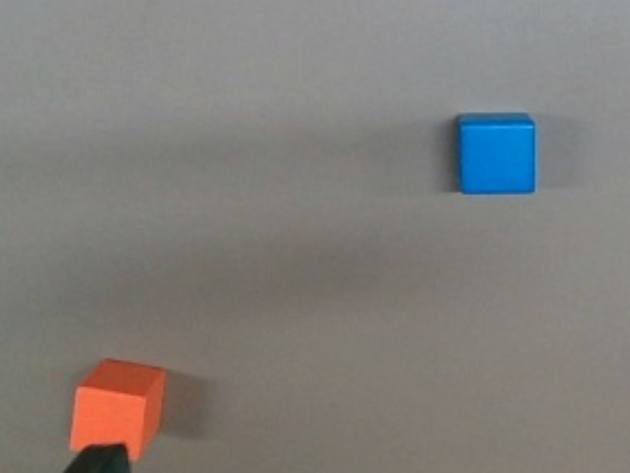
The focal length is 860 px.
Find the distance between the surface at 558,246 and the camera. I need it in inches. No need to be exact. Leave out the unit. 24
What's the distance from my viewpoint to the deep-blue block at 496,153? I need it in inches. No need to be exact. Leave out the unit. 22
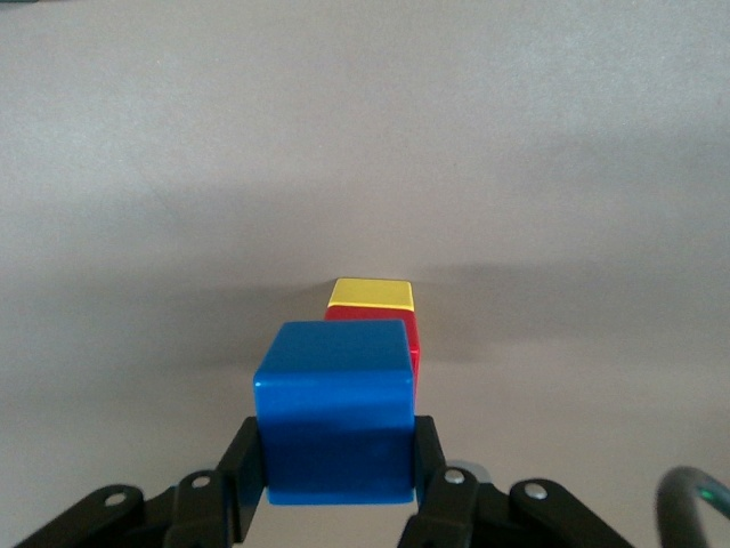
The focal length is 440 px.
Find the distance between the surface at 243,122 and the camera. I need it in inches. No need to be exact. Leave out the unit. 11
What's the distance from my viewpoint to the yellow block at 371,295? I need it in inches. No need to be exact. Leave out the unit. 10
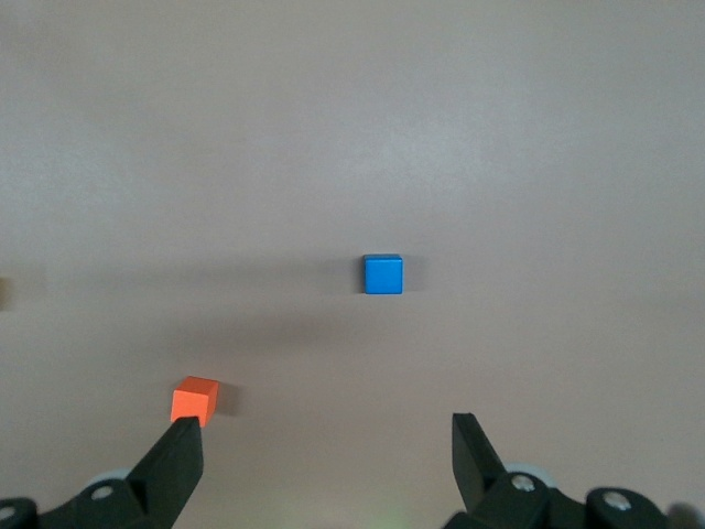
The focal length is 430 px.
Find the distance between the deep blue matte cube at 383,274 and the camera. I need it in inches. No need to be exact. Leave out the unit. 22
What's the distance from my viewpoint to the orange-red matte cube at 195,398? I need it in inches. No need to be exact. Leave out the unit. 24
